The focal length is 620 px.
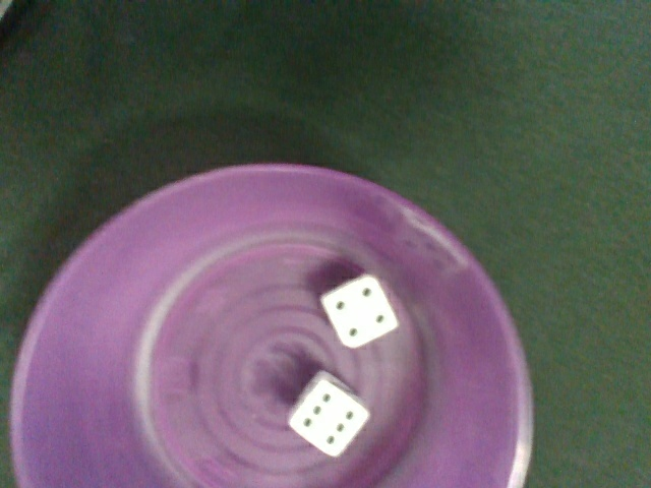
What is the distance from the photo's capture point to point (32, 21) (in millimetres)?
192

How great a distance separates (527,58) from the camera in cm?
18.7

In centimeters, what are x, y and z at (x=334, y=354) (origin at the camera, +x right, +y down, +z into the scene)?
(0.2, 3.3, 18.7)

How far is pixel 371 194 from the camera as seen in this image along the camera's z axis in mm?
143

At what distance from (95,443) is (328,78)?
123 millimetres

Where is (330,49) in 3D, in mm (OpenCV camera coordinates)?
(1, -60, 189)

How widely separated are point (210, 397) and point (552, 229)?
0.115 meters

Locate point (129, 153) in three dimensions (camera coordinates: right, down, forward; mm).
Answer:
(-61, -28, 191)

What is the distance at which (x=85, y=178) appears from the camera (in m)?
0.191

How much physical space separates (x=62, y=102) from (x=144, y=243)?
0.064 m

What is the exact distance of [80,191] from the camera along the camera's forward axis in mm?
191

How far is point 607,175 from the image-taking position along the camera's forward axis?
0.613 ft

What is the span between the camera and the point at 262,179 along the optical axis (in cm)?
14.7

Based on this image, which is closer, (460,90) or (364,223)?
(364,223)

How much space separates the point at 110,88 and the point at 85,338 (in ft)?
0.255

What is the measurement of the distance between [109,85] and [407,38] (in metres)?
0.092

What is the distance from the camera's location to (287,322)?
0.616 ft

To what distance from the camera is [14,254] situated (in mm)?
192

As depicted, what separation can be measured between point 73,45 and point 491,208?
137 millimetres

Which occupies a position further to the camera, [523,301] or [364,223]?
[523,301]

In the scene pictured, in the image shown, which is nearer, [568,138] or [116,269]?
[116,269]
